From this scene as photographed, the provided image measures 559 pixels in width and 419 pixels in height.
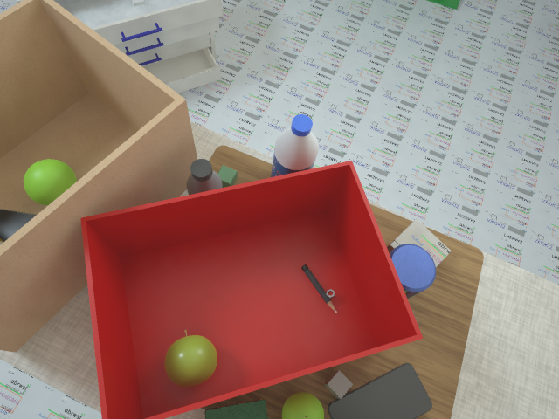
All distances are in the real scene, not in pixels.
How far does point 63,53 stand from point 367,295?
65.5 centimetres

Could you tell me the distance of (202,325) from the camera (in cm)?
64.6

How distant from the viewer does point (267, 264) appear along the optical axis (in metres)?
0.695

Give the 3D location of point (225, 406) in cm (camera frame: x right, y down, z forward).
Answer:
(-7.7, 28.2, 58.2)

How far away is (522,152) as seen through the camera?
71.00 inches

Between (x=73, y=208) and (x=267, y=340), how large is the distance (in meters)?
0.346

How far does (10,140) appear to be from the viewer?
724 mm

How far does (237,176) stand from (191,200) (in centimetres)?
20.2

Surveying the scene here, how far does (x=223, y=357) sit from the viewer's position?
2.066 ft

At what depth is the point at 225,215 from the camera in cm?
63.5

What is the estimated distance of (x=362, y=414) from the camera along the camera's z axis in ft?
2.000

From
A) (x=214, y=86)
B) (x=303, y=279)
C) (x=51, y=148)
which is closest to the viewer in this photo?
(x=303, y=279)

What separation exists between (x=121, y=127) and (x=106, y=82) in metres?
0.107

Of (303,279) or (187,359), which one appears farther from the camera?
(303,279)

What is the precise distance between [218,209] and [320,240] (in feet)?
0.676

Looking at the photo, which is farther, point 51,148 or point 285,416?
point 51,148

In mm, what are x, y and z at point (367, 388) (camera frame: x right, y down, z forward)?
(135, 276, 624)

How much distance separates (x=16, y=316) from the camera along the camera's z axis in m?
0.550

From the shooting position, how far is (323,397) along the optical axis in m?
0.622

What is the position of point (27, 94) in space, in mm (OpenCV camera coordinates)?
(-431, -196, 695)

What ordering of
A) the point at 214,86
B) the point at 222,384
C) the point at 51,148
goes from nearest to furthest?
the point at 222,384
the point at 51,148
the point at 214,86

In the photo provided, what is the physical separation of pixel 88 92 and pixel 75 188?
15.71 inches
